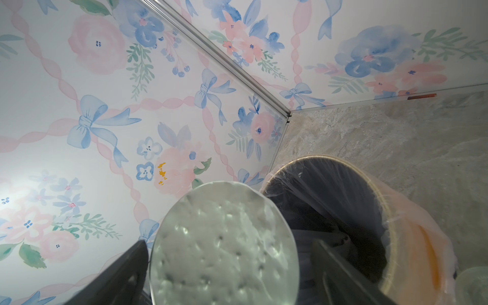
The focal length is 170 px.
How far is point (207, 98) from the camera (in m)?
0.660
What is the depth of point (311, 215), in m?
0.400
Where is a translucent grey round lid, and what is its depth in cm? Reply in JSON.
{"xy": [224, 256], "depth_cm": 9.1}
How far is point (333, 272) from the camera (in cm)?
7.6
